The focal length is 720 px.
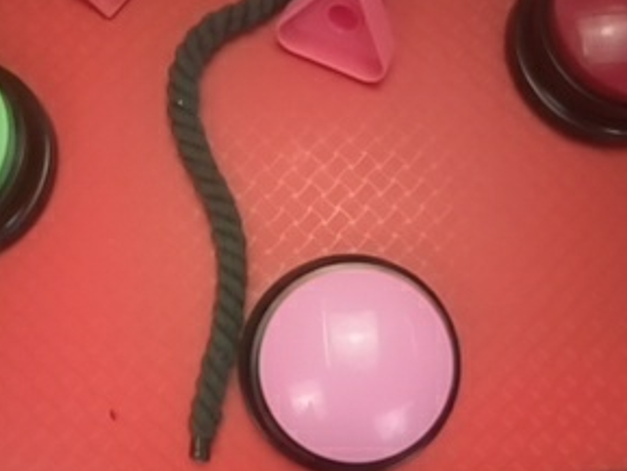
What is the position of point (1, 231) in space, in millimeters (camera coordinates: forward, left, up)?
(285, 125, 3)

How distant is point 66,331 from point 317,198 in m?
0.116

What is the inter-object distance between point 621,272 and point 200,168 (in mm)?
179

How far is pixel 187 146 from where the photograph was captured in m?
0.302

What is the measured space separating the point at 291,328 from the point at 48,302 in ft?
0.352

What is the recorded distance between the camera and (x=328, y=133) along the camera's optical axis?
12.07 inches

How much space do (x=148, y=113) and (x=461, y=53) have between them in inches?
5.32

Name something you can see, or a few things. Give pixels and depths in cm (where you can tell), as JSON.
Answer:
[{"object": "red tray", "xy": [549, 391], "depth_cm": 28.4}, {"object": "pink button", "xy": [356, 359], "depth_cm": 25.0}, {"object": "dark green rope", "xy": [213, 198]}]

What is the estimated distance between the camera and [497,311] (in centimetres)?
29.0

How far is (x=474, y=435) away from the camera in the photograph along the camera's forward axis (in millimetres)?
279

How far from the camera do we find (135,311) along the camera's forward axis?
289 mm

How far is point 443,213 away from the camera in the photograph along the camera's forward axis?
0.982 ft

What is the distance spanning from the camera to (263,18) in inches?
12.51

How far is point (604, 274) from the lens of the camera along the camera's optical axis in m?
0.295

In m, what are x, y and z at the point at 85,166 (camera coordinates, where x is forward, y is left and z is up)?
(0.303, 0.095, 0.030)
